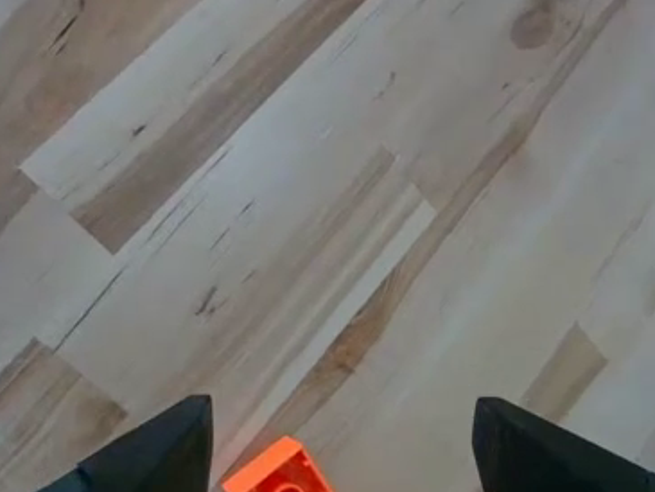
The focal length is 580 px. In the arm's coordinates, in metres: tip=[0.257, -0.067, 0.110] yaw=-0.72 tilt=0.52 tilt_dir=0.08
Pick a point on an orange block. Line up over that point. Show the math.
Orange block: at (279, 489)
Where the gripper would land: (208, 378)
Gap right in the picture ≈ 0.021 m
Gap up in the picture ≈ -0.040 m
Picture right, in the arm's axes = (cos(yaw), sin(yaw)) = (cos(-0.72), sin(-0.72)) = (0.752, -0.659)
Picture up, in the arm's axes = (-sin(yaw), cos(yaw)) = (0.659, 0.752)
Move = gap right × picture right + gap up × picture up = 0.021 × (0.752, -0.659) + (-0.040) × (0.659, 0.752) = (-0.011, -0.044) m
New position = tip + move = (0.257, -0.067) + (-0.011, -0.044) = (0.246, -0.111) m
Length of the move = √((-0.011)² + (-0.044)²) = 0.045 m
Lined up already (within 0.02 m)? 0.045 ≥ 0.02, so no
